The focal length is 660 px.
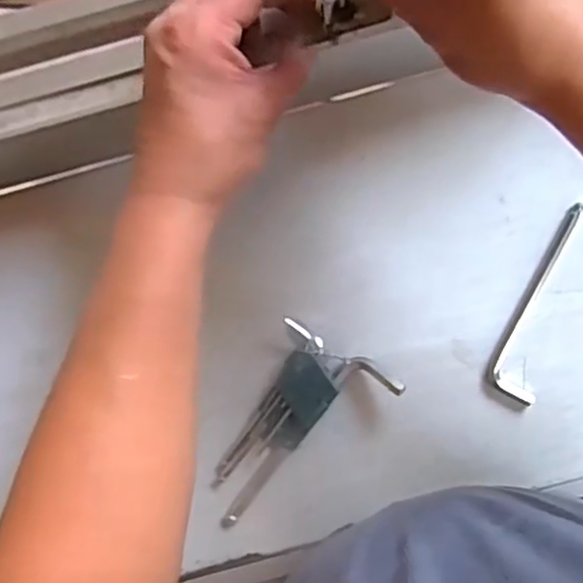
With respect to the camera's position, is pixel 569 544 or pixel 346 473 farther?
pixel 346 473

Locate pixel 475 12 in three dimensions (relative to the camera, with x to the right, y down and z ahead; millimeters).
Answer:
(84, -123, 302)

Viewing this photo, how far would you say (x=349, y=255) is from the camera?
0.531m

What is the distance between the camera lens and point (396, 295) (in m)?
0.528

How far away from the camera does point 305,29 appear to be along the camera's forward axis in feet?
1.435

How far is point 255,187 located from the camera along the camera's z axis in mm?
520

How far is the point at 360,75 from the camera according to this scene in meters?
0.517

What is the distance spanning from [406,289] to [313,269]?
7.5 centimetres

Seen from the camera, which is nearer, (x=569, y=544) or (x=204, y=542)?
(x=569, y=544)

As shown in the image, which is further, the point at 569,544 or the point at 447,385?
the point at 447,385

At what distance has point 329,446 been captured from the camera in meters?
0.522

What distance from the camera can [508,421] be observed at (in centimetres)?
50.8

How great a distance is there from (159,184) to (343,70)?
19.8cm

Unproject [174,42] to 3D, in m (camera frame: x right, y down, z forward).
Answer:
(-0.055, -0.125, 0.378)

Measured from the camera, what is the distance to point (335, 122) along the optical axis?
52.3 centimetres

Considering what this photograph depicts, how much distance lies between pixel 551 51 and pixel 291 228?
0.263 metres

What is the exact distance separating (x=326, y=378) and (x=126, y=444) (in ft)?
0.615

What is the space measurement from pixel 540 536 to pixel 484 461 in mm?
183

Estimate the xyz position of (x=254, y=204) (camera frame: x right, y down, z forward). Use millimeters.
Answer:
(-22, -62, 522)

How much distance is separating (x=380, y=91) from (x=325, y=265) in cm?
13.7

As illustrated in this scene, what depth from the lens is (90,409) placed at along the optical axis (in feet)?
1.187
